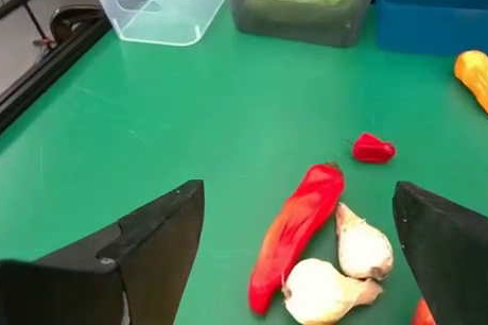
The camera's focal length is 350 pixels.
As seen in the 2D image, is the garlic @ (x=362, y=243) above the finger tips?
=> No.
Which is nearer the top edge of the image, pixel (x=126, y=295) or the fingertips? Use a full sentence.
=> The fingertips are nearer the top of the image than pixel (x=126, y=295).
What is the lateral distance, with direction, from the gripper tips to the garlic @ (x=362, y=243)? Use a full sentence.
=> The lateral shift required before the jaws line up with the garlic @ (x=362, y=243) is 0.055 metres right.
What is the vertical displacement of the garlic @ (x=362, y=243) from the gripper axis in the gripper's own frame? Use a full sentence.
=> From the hand camera's perspective, the garlic @ (x=362, y=243) is offset from the gripper centerline by 0.094 metres down.
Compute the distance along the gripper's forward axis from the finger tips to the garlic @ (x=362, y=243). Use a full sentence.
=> The axial distance from the jaws to the garlic @ (x=362, y=243) is 0.101 metres.
